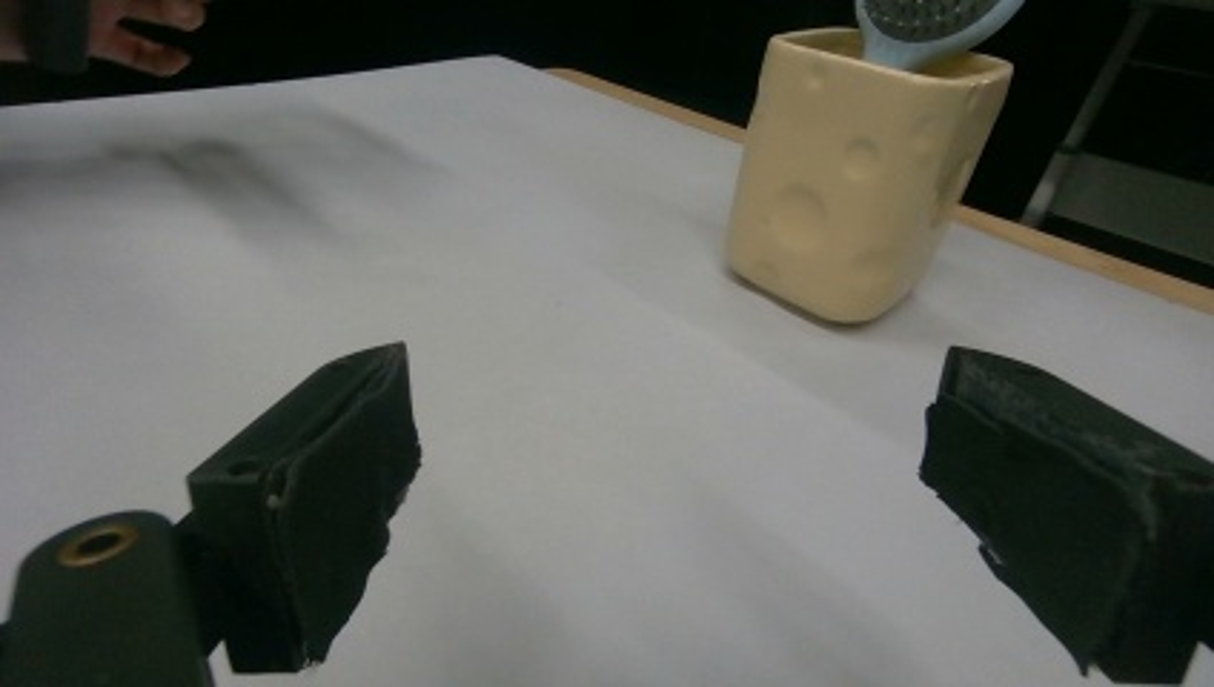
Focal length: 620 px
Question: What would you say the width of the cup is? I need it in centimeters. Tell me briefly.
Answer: About 9.5 cm, judging by the image.

